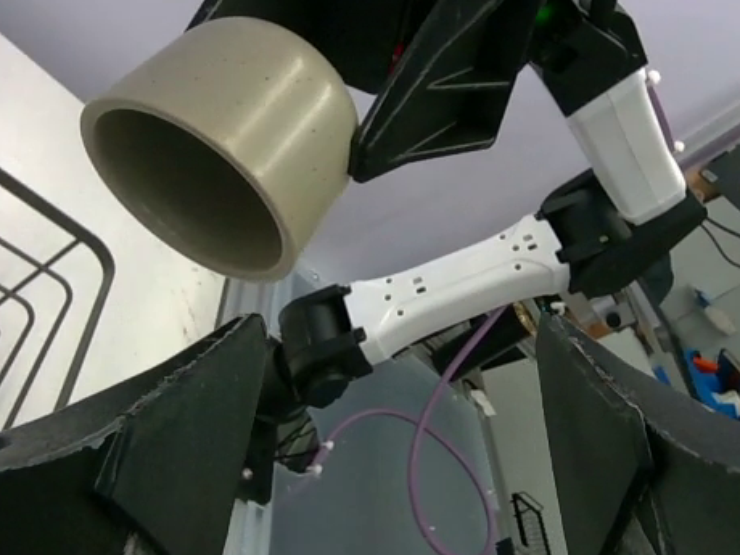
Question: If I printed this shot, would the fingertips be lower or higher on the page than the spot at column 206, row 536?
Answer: The fingertips are higher in the shot.

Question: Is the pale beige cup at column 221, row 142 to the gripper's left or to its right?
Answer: My answer: left.

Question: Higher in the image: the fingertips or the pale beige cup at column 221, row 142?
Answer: In the image, the pale beige cup at column 221, row 142 appears higher than the fingertips.

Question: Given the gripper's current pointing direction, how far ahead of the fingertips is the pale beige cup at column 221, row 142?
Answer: Close to 29 mm.

